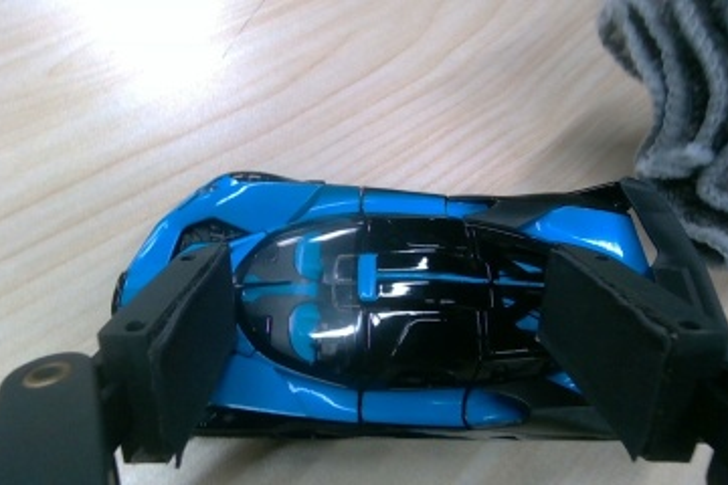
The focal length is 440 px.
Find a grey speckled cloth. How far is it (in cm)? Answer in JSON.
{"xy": [692, 45], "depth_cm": 11.5}
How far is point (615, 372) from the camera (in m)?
0.070
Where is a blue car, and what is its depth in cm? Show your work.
Position in the image: (389, 277)
Edges: (378, 433), (384, 190)
Apparent size = sqrt((384 - 378)^2 + (433 - 190)^2) = 243 px
Physical size ≈ 5.5 cm
Depth = focal length * physical size / apparent size = 440 * 5.5 / 243 = 10.0 cm
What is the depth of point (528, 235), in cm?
10.2
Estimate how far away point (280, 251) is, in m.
0.099
